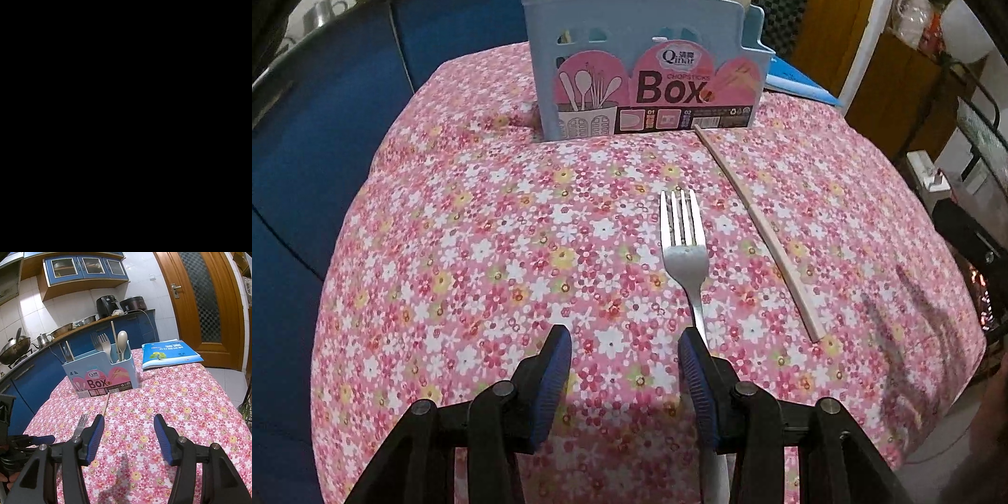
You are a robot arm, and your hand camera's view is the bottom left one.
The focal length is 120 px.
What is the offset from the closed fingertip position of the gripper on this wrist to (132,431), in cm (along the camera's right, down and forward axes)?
(0.6, 4.3, 5.7)

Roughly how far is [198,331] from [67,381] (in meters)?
1.343

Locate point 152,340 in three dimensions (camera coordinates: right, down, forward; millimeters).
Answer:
(319, -474, 1412)

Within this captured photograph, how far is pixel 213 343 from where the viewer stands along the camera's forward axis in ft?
3.441

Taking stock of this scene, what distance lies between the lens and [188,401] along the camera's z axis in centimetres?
19.8

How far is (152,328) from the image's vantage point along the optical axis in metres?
1.388

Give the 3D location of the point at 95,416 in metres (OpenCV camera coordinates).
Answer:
(-0.068, 0.083, 0.244)

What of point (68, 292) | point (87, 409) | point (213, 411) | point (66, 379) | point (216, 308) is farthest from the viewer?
point (68, 292)

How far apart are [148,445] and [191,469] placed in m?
0.122

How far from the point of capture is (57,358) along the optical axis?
0.656 metres

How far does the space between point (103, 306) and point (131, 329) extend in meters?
0.413

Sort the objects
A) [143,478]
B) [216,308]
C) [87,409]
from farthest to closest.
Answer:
[216,308], [87,409], [143,478]

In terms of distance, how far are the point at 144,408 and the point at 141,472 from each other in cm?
12.5

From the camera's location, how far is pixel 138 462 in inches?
5.25

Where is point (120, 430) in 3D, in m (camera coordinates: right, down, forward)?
(-0.009, 0.091, 0.195)

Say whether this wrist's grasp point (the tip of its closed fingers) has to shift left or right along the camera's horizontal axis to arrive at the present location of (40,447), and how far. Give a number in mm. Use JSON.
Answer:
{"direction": "left", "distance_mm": 65}

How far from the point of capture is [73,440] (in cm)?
6.9

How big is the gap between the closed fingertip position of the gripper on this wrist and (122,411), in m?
0.111

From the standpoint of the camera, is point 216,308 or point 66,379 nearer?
point 66,379

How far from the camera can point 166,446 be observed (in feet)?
0.242

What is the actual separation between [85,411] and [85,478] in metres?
0.163

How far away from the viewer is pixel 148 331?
52.56 inches

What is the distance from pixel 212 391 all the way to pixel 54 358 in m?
0.781

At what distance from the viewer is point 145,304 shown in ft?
4.352

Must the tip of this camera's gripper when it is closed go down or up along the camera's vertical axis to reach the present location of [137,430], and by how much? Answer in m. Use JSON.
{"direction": "down", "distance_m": 0.040}

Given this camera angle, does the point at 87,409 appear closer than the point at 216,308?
Yes

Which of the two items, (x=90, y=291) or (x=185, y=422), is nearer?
(x=185, y=422)
